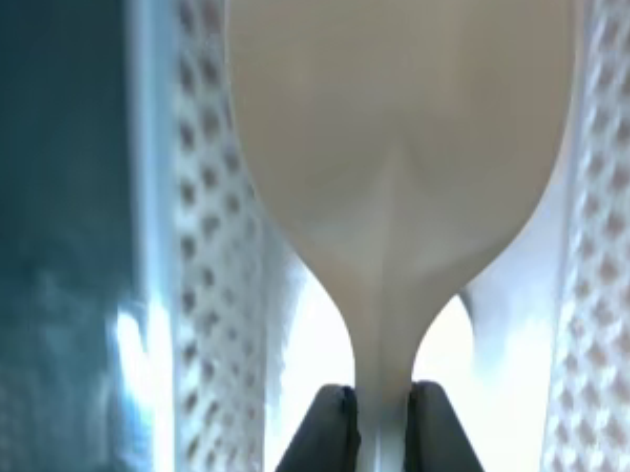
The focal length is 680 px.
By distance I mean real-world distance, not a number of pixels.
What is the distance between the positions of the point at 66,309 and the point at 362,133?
204 mm

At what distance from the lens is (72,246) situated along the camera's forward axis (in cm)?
24.8

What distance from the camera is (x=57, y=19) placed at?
0.737 ft

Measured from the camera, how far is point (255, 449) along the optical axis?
0.253 metres

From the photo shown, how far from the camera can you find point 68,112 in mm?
234

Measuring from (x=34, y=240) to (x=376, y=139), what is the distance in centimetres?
19.9

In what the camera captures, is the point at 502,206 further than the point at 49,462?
No

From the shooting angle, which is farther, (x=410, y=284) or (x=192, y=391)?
(x=192, y=391)

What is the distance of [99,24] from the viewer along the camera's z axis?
0.224 meters

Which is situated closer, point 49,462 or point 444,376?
point 444,376

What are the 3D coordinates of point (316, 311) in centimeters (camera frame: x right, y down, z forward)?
(0.1, 2.6, 24.3)

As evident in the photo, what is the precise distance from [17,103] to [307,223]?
184 millimetres

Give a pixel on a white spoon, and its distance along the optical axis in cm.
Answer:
[400, 89], 7.7 cm

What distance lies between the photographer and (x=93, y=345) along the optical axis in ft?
0.850

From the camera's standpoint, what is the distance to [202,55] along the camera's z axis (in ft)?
0.533

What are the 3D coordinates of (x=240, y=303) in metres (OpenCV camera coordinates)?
(-0.023, 0.021, 0.218)

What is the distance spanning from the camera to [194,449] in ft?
0.596

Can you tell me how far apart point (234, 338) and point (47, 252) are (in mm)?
82
